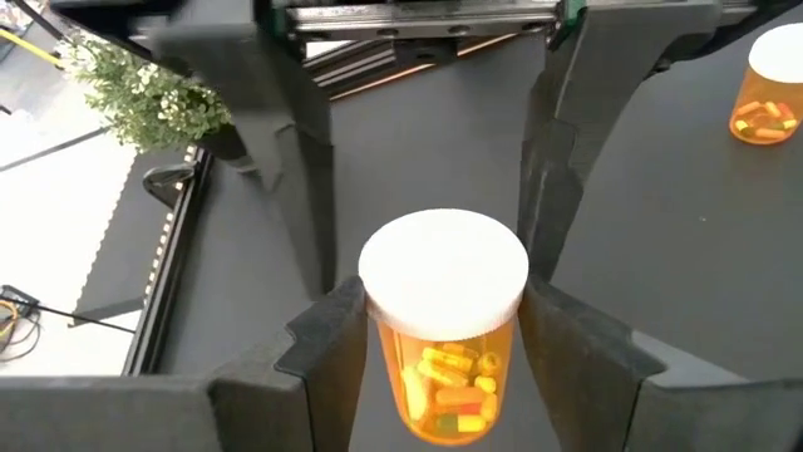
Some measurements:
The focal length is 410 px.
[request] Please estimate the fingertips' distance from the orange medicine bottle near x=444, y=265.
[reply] 1.2 centimeters
